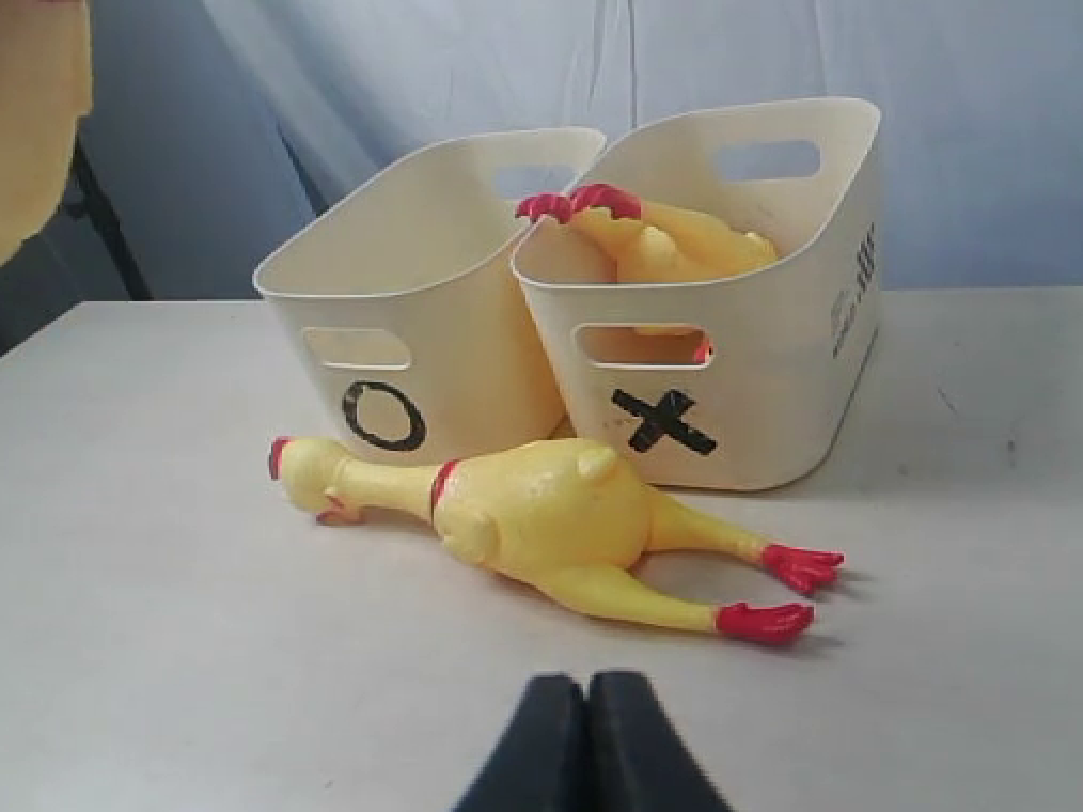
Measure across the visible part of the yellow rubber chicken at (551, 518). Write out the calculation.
Physical size ≈ 8.2 cm
Opposite edges: (529, 583), (580, 438)
Size in pixels = √((580 - 529)² + (583 - 438)²) = 154 px
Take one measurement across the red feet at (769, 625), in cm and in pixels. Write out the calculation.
Physical size ≈ 4.5 cm
Opposite edges: (716, 625), (810, 625)
Size in pixels = 810 - 716 = 94 px
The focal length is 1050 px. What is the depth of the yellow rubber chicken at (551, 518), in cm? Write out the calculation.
Distance from the camera = focal length · physical size / size in pixels = 1050 · 8.2 / 154 = 55.9 cm
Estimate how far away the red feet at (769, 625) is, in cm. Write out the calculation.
Distance from the camera = focal length · physical size / size in pixels = 1050 · 4.5 / 94 = 50.3 cm
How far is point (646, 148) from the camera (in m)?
0.718
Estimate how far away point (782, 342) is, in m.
0.540
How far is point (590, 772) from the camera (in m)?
0.095
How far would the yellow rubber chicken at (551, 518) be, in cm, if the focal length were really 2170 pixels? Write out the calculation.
Distance from the camera = focal length · physical size / size in pixels = 2170 · 8.2 / 154 = 115.5 cm
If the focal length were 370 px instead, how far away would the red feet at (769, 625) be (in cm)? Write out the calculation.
Distance from the camera = focal length · physical size / size in pixels = 370 · 4.5 / 94 = 17.7 cm
